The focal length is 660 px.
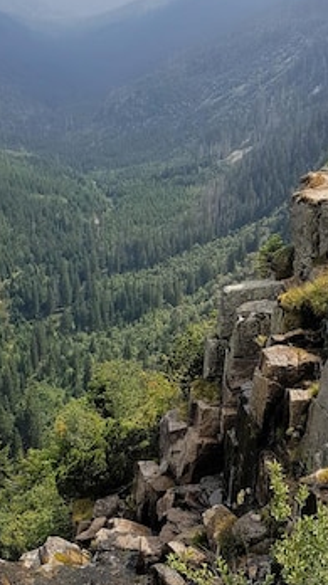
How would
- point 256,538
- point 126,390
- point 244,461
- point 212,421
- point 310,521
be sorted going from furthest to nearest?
point 126,390, point 212,421, point 244,461, point 256,538, point 310,521

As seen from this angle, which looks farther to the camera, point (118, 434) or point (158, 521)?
point (118, 434)

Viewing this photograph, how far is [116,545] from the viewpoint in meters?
22.7

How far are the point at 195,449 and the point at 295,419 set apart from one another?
7.81 meters

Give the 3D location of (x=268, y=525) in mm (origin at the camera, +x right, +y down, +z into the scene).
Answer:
(2643, 5889, 16534)

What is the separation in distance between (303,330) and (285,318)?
100cm

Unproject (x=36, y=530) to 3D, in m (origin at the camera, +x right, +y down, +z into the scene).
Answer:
(-5.87, 10.99, 30.80)

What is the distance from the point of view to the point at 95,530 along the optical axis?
90.1ft

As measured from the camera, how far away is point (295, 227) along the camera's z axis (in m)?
29.7

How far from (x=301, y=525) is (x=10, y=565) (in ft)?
48.7

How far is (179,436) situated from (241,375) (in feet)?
15.8

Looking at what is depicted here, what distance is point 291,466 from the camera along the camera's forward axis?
1879 cm

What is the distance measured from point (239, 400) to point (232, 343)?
9.37 ft

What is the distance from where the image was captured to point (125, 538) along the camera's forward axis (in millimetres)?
22996

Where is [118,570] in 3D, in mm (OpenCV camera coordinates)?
(-1378, 8550, 20355)

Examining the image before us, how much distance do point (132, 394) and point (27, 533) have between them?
49.0 feet

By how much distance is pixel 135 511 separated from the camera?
2855cm

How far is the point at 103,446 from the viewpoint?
36.1 metres

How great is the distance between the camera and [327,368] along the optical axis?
1821 centimetres

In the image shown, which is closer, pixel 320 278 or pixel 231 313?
pixel 320 278

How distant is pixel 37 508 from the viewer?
3666 centimetres

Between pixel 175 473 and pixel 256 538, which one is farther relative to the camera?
pixel 175 473

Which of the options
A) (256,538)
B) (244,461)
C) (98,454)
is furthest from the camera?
(98,454)
